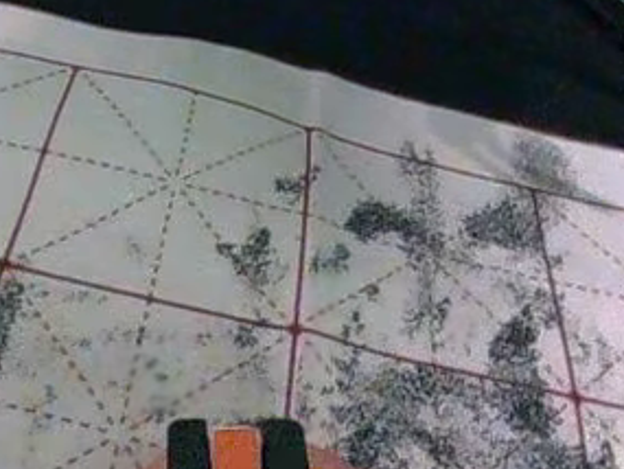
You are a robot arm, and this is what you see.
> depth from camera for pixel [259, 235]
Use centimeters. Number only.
31.3
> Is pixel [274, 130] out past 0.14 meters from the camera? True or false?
true
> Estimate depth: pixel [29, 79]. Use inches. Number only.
13.0
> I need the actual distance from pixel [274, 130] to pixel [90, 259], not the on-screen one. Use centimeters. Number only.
10.3
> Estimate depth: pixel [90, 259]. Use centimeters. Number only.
28.5
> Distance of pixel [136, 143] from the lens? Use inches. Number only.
12.8
